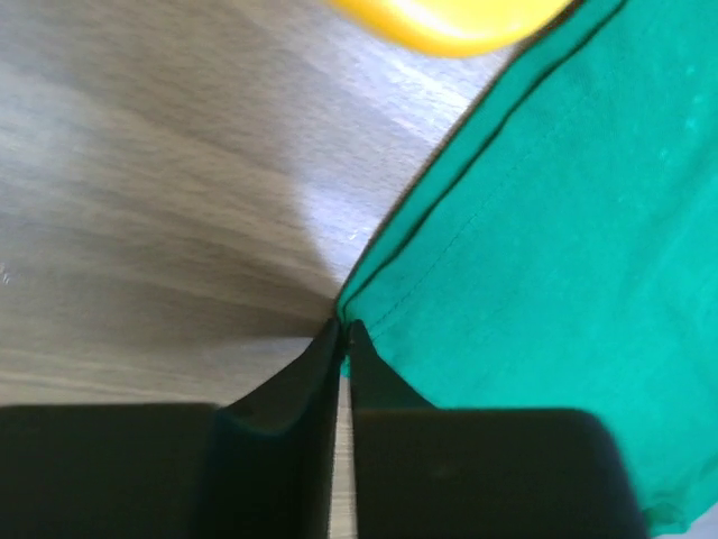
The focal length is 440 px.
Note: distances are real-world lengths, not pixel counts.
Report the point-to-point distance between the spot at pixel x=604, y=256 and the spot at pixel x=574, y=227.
approx. 2.8 cm
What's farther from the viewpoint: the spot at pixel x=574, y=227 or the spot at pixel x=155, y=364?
the spot at pixel x=574, y=227
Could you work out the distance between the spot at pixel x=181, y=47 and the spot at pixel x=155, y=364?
approx. 9.0 cm
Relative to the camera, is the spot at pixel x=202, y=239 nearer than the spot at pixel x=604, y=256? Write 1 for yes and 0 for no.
1
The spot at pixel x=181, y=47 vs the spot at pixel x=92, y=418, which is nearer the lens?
the spot at pixel x=92, y=418
